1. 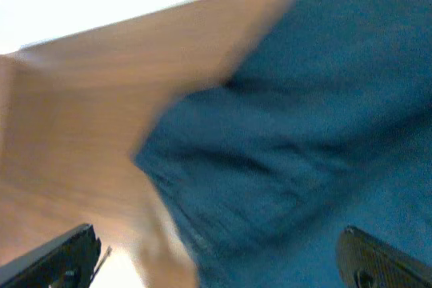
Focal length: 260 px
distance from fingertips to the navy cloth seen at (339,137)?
24 centimetres in a straight line.
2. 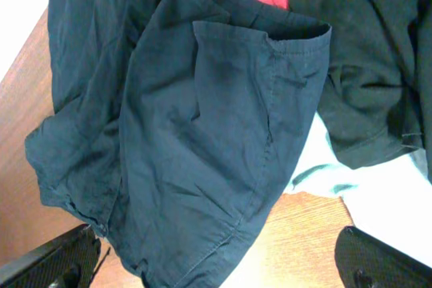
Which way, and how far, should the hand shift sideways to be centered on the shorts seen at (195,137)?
Something like 3 centimetres to the left.
